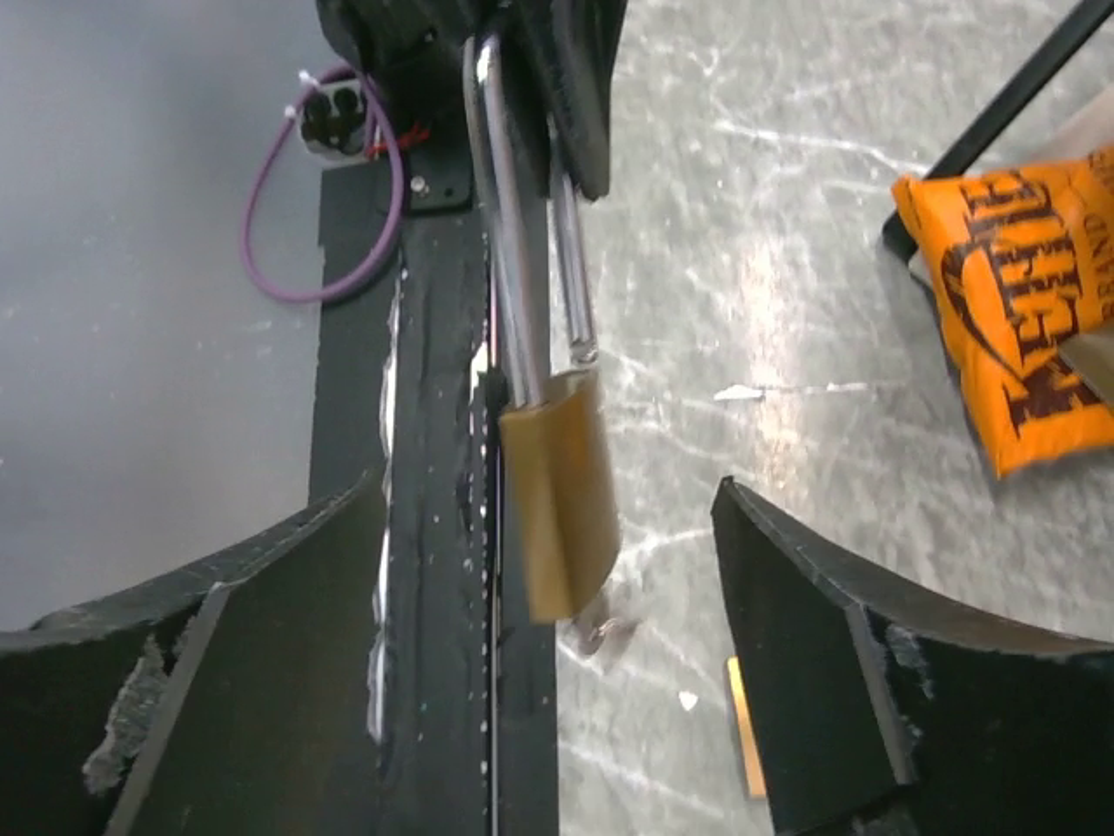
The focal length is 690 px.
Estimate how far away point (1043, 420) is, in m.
0.341
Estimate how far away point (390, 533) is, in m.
0.419
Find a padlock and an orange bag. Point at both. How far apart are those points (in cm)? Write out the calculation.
Padlock: at (550, 425), depth ≈ 13.8 cm
Orange bag: at (1015, 242), depth ≈ 34.7 cm
Offset in the image plane ≈ 24.9 cm
Depth offset = 34.7 - 13.8 = 20.9 cm
Distance = sqrt(offset in the image plane^2 + depth offset^2) = sqrt(24.9^2 + 20.9^2) = 32.5 cm
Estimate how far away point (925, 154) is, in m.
0.441
